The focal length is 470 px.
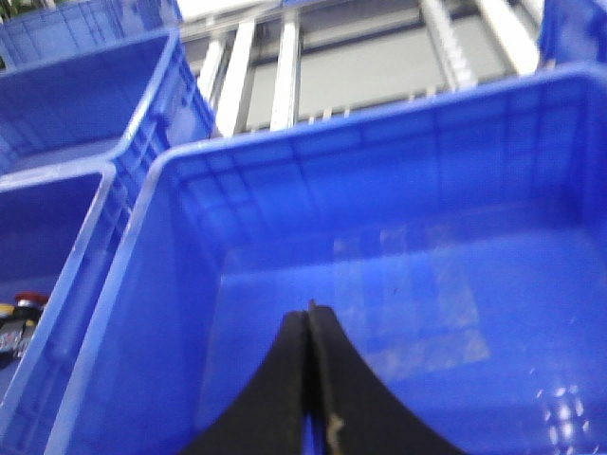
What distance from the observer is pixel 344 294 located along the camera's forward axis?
0.508 m

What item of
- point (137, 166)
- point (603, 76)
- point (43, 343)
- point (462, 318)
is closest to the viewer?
point (43, 343)

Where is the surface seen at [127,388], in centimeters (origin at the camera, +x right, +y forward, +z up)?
(-13.3, 36.2, -13.2)

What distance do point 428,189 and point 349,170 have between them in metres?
0.090

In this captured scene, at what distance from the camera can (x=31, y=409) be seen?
1.109 feet

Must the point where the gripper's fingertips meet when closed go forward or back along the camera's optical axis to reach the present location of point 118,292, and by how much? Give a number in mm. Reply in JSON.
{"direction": "forward", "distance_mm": 255}

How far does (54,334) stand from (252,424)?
1.163 feet

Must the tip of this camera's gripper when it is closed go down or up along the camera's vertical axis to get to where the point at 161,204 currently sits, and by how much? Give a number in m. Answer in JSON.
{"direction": "up", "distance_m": 0.044}

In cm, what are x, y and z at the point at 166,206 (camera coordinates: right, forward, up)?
(-13.5, 47.0, 1.1)

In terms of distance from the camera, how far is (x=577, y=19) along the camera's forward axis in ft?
1.821

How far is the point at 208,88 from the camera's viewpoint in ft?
3.097

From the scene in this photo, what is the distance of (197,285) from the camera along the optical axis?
0.507 meters

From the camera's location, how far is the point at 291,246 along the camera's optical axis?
0.569 m

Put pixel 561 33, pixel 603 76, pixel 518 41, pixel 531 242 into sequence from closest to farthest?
pixel 603 76 → pixel 531 242 → pixel 561 33 → pixel 518 41

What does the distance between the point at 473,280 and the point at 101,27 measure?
140.7 cm

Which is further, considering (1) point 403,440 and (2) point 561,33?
(2) point 561,33

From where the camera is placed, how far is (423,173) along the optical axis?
1.604 ft

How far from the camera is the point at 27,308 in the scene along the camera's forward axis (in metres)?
0.579

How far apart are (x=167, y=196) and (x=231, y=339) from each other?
6.57 inches

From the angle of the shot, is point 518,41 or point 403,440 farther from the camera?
point 518,41

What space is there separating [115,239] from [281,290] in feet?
0.607

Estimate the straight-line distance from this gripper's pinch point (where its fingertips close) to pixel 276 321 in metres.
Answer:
0.398

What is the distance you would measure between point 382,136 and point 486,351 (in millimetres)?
221

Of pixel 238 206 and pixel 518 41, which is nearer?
pixel 238 206

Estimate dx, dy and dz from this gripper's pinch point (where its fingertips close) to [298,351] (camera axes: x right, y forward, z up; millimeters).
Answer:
(-3, -25, 6)

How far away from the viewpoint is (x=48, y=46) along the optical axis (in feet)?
4.950

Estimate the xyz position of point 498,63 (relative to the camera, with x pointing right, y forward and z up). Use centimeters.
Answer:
(33.2, 79.1, 25.8)
